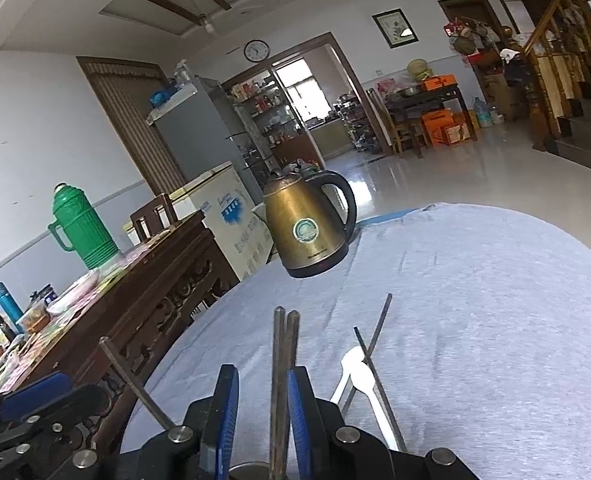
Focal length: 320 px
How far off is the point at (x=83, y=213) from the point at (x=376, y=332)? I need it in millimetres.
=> 891 mm.
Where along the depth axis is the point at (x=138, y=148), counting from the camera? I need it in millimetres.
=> 2526 mm.
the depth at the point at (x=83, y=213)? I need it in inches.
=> 32.3 in.
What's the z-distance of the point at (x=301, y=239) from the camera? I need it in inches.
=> 25.8 in.
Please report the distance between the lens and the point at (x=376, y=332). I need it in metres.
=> 0.427 m.
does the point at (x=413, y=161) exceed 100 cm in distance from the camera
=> Yes.
